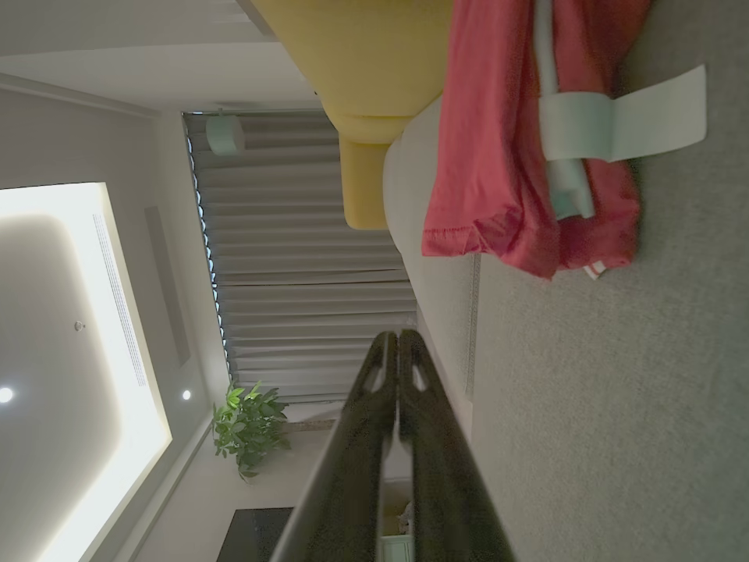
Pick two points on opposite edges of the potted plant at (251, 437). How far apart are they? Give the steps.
True size ≈ 73.6 cm
Endpoints: (249, 391), (254, 475)
Size in pixels = √((254 - 249)² + (475 - 391)²) = 84 px
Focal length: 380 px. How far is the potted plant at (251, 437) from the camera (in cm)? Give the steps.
Depth = focal length · true size / size in pixels = 380 · 73.6 / 84 = 333.0 cm
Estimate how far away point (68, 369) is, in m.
2.435
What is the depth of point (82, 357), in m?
2.553
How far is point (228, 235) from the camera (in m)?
3.629
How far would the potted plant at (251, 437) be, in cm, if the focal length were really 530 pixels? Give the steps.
Depth = focal length · true size / size in pixels = 530 · 73.6 / 84 = 464.4 cm
